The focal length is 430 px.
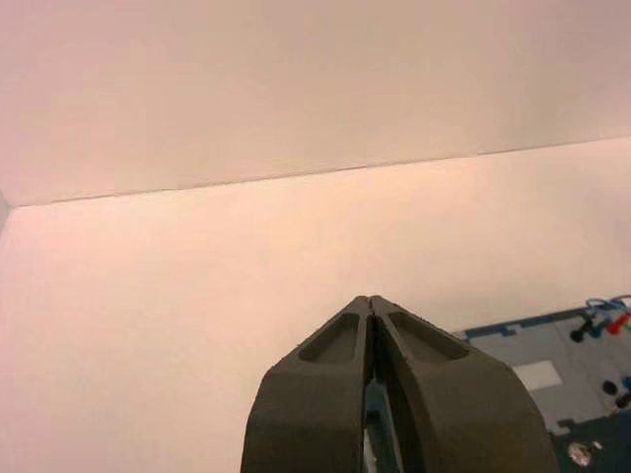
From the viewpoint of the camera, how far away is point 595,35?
2.065 ft

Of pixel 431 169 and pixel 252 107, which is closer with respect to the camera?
pixel 252 107

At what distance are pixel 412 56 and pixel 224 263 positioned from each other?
38.6 centimetres

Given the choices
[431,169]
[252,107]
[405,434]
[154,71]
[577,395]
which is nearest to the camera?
[405,434]

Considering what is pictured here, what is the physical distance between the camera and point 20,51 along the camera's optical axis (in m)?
0.488

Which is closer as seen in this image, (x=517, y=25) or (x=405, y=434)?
(x=405, y=434)

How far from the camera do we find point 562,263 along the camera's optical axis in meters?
0.596

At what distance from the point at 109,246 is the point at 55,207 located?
120mm

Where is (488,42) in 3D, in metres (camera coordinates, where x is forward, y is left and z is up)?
(0.601, -0.250, 0.280)

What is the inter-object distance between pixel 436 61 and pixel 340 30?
0.507ft

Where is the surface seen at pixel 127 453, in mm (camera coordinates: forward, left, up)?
(417, 180, -209)

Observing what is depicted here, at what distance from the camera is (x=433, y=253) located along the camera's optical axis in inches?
23.61

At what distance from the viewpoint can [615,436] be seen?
0.358 m

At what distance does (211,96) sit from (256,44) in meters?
0.091

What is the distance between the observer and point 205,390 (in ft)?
1.512

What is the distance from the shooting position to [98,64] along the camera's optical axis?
1.685ft

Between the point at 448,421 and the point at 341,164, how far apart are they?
2.145 ft

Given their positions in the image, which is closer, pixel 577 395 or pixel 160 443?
pixel 577 395

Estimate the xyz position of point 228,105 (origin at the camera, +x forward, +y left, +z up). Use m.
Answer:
(0.587, 0.117, 0.177)

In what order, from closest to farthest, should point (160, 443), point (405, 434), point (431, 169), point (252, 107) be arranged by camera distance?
point (405, 434), point (160, 443), point (252, 107), point (431, 169)

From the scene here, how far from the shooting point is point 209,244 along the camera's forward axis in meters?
0.596

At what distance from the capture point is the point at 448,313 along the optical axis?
1.754 feet

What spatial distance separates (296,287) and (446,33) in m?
0.401
